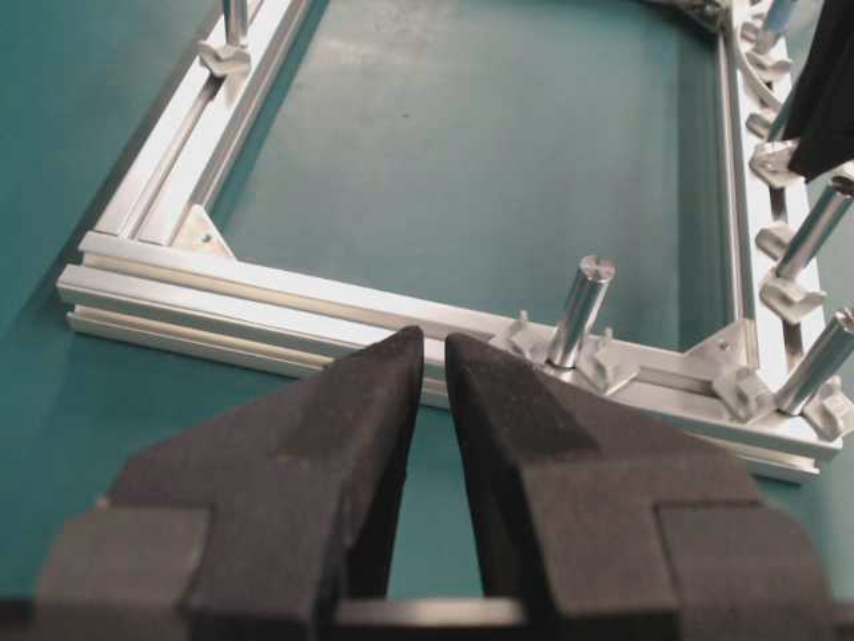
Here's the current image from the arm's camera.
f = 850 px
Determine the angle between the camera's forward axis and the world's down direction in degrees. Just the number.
38
